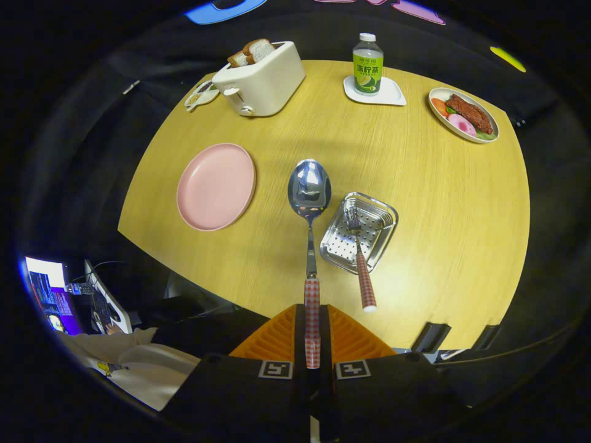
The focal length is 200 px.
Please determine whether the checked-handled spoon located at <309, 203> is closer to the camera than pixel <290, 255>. Yes
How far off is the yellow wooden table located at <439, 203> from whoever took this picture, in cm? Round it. About 29 cm
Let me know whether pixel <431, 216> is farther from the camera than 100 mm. Yes
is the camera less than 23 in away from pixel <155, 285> No
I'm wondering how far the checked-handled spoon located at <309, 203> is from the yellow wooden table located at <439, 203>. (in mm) About 264 mm
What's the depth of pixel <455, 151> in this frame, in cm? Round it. About 29 cm
